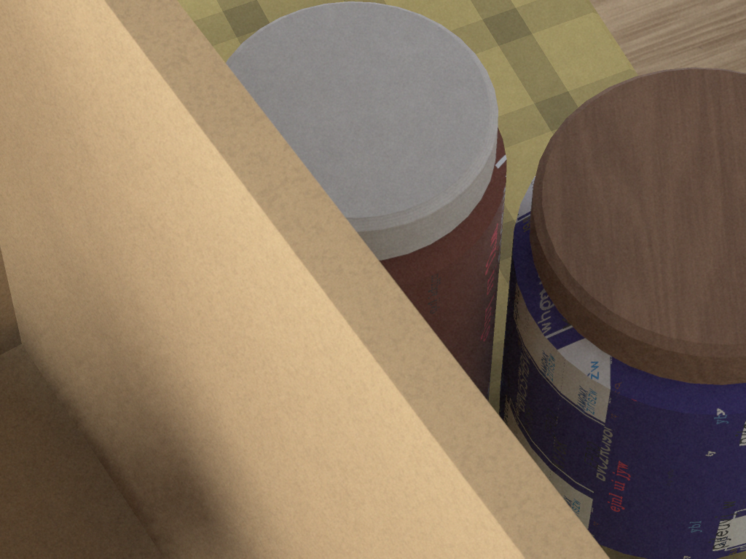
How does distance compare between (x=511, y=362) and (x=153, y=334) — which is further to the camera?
(x=511, y=362)

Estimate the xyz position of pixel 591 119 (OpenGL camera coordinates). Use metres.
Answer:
(0.049, 0.036, -0.546)

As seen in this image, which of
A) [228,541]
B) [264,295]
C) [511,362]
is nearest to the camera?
[264,295]

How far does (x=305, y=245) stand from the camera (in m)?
0.376

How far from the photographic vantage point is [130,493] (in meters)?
0.587

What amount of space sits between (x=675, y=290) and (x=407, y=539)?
0.145 meters

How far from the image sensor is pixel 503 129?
66.4cm

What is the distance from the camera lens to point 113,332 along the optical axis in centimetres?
51.8

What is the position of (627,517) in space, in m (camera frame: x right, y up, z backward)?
(0.059, -0.055, -0.571)

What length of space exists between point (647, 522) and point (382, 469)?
0.195 metres

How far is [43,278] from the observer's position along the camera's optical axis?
1.828 feet

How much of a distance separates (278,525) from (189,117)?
0.351 ft

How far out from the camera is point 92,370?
557 mm

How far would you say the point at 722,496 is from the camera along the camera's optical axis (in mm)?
558

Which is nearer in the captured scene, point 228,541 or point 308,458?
point 308,458

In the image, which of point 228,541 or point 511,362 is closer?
point 228,541

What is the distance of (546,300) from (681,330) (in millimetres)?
36

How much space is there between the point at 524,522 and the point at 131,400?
200 millimetres

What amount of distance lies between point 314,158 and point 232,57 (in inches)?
1.27

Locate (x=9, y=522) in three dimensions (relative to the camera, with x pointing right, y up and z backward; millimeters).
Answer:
(-88, -59, -593)

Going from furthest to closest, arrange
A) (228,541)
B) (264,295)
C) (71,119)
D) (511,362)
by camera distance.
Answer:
(511,362) > (228,541) > (71,119) > (264,295)

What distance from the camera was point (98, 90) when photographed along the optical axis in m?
0.433

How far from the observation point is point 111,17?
0.403 meters
